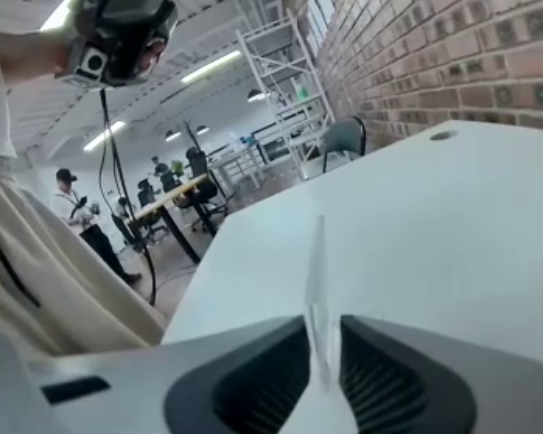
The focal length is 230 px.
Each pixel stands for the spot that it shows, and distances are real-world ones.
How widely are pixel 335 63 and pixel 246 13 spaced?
2472 mm

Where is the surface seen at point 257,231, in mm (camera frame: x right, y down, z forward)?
(-25, 25, 424)

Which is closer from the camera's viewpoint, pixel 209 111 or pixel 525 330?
pixel 525 330

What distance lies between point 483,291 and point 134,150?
5.664 metres

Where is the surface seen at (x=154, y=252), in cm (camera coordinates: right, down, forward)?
(-192.1, 58.7, 383.0)

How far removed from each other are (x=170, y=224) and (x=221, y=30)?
2973 millimetres

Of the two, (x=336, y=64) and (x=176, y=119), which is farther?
(x=176, y=119)

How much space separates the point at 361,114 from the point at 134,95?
14.886 ft

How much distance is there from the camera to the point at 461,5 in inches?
10.32

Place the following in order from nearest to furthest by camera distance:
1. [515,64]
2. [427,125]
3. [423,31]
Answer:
[515,64], [423,31], [427,125]

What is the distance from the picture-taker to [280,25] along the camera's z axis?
81.51 inches

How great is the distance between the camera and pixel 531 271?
10.4 cm

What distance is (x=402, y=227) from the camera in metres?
0.232

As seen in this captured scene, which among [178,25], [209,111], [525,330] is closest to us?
[525,330]

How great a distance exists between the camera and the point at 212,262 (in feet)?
1.320

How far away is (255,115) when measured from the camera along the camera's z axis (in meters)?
4.644

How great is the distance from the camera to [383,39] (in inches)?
25.56

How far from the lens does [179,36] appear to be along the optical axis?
3.040m

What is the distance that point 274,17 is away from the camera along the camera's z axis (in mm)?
3150

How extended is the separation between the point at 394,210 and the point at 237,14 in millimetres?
4032

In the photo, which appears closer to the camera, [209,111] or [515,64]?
[515,64]

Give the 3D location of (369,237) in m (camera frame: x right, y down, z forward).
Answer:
(0.111, 0.024, 0.251)

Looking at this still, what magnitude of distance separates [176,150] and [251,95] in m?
1.886
